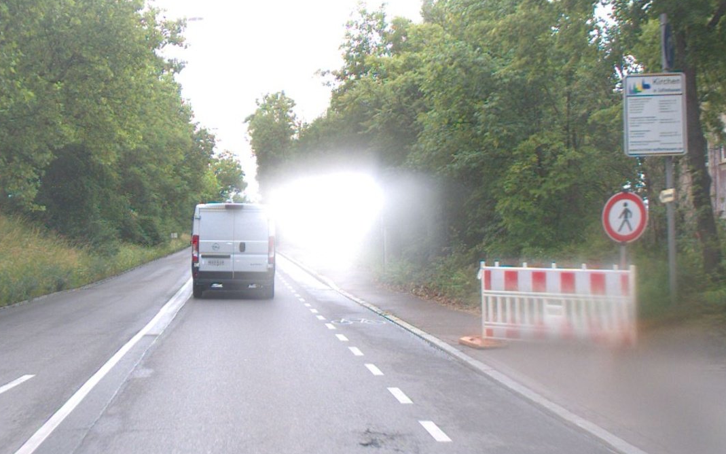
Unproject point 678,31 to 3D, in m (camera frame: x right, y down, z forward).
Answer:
(4.07, -2.42, 14.67)

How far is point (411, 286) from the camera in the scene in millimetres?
28439

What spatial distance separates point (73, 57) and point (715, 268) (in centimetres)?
2569

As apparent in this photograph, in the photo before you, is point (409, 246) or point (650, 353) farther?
point (409, 246)

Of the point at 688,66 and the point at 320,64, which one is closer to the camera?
the point at 688,66

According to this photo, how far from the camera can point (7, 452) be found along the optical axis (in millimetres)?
7556

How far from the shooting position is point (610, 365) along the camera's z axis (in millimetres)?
12615

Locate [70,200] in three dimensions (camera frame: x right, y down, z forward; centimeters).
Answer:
(-1275, -111, 4688)

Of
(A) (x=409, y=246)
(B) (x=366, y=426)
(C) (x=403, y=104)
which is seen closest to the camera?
(B) (x=366, y=426)

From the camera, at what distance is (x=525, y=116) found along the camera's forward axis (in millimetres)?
23008

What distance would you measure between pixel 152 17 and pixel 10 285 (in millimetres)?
16393

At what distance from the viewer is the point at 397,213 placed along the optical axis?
123ft

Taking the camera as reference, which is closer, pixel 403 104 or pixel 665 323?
pixel 665 323

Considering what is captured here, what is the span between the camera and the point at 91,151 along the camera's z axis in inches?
1891

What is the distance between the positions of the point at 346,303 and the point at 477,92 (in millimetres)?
5360

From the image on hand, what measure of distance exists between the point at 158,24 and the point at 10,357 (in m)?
25.6

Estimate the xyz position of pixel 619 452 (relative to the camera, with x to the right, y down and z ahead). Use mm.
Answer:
(1819, 1530, 8009)

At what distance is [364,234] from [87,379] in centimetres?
3882

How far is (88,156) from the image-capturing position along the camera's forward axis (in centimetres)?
4773

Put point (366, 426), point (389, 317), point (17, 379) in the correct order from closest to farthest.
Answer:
point (366, 426)
point (17, 379)
point (389, 317)

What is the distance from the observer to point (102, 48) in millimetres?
37349

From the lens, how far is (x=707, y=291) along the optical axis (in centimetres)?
1394

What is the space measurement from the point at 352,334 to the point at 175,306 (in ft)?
22.3
